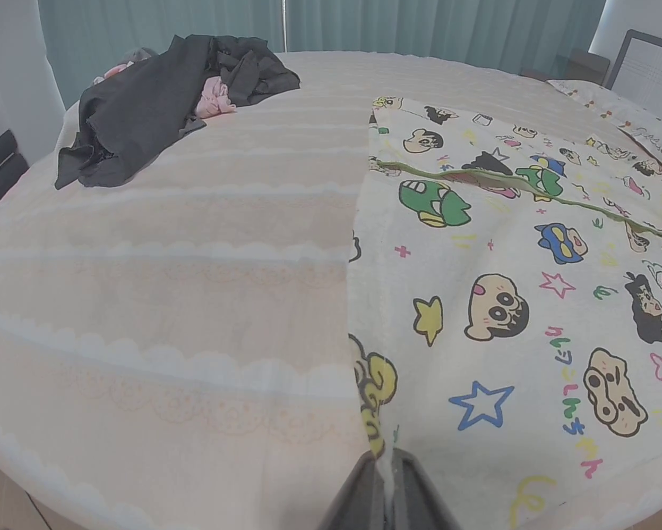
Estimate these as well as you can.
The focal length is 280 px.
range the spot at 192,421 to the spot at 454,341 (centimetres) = 12.2
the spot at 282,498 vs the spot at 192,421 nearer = spot at 282,498
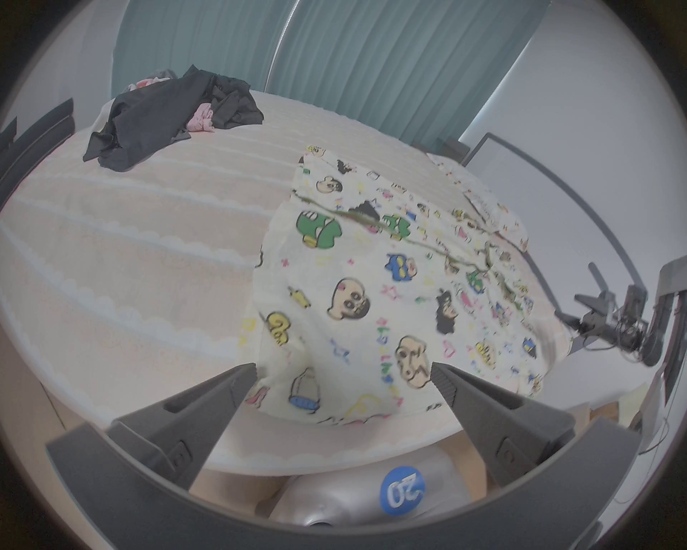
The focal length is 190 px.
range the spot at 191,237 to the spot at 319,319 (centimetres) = 14.4
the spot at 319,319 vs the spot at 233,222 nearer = spot at 319,319
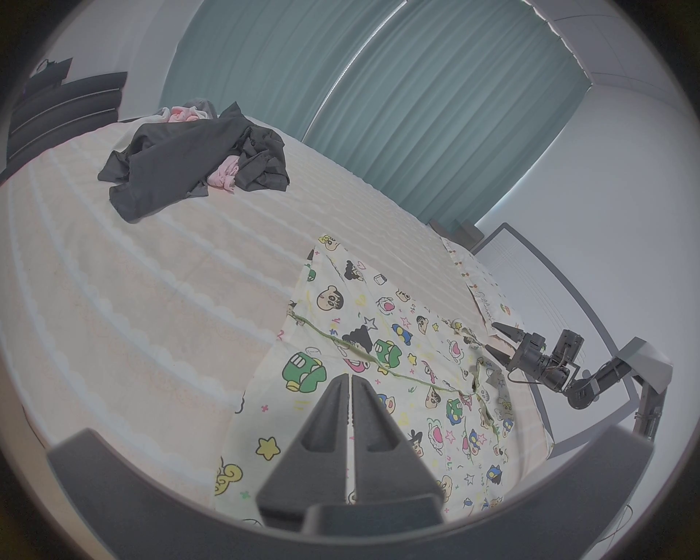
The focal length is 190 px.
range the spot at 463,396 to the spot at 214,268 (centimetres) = 49.2
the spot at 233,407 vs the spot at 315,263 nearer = spot at 233,407
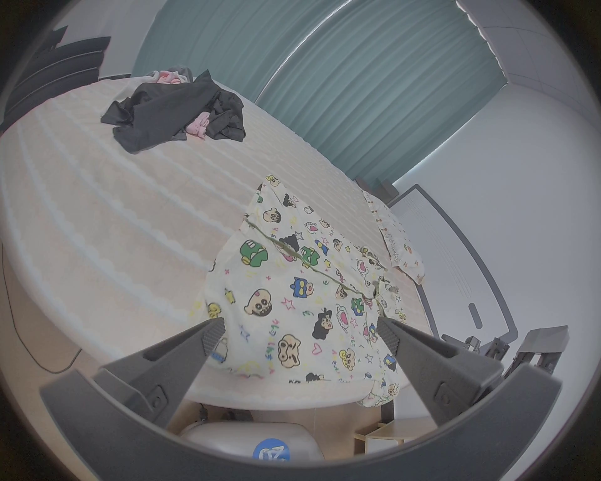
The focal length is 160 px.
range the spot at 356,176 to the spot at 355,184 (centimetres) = 44.7
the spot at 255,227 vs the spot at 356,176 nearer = spot at 255,227
